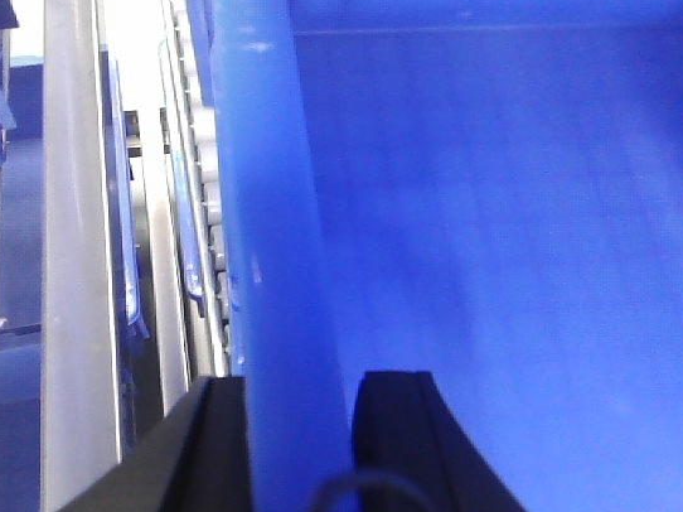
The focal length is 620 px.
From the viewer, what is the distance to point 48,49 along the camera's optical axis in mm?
421

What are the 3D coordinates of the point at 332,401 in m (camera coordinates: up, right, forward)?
(-0.022, -0.001, 0.094)

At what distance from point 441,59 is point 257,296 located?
0.833 ft

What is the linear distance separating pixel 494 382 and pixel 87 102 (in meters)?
0.313

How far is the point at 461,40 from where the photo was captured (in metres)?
0.328

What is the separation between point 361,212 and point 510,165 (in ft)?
0.263

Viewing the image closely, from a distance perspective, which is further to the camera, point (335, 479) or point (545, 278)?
point (545, 278)

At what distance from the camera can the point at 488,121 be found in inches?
12.40

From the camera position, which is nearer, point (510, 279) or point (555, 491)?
point (555, 491)

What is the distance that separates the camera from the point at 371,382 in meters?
0.103

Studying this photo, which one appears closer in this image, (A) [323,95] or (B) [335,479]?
(B) [335,479]

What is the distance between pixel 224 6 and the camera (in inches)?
5.31

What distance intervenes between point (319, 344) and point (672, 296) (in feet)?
0.837

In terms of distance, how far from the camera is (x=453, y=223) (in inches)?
11.61

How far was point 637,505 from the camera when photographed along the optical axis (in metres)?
0.265

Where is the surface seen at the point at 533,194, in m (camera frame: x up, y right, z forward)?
(0.030, 0.093, 0.307)

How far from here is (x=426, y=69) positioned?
31.9cm
